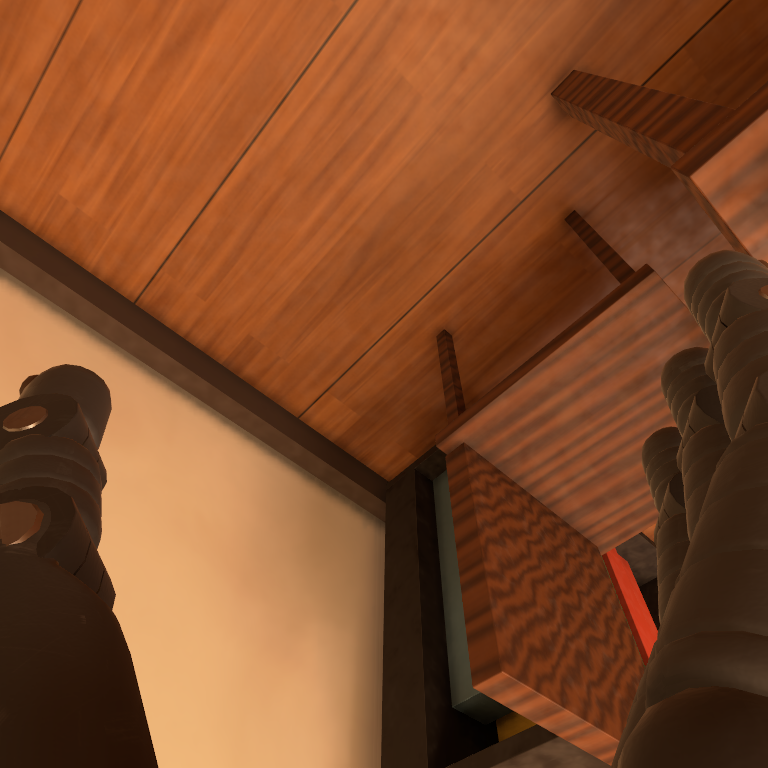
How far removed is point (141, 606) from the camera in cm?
101.3

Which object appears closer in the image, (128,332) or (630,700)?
(630,700)

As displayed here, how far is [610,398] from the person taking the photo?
1008 millimetres

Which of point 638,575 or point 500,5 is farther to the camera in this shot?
point 638,575

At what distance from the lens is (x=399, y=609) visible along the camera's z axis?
1259 mm

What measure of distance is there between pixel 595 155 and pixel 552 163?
0.299 feet

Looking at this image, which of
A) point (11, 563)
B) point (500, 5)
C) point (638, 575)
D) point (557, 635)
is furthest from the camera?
point (638, 575)

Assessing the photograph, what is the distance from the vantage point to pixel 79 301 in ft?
4.28

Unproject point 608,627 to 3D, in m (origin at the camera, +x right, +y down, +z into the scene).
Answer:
(0.392, 0.426, 0.985)

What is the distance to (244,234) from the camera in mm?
1316

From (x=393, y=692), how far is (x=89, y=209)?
1.24 meters

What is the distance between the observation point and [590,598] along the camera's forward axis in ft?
3.31

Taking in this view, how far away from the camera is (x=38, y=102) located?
3.846 feet

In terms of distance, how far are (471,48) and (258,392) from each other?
961 mm

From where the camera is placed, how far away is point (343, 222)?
129.7 centimetres

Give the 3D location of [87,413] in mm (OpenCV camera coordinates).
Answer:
(-65, 6, 124)

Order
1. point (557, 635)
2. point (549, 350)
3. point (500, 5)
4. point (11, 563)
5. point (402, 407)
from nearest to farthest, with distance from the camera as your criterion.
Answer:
point (11, 563), point (557, 635), point (549, 350), point (500, 5), point (402, 407)

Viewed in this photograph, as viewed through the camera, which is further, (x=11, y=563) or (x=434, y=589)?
(x=434, y=589)

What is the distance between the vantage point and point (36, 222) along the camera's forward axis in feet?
4.29

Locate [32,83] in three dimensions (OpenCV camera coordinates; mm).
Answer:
(-720, -616, 1154)

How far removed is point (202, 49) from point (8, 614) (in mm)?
1292

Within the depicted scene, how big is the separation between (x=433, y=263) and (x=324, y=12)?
21.75 inches

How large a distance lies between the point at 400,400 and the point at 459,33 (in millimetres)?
869
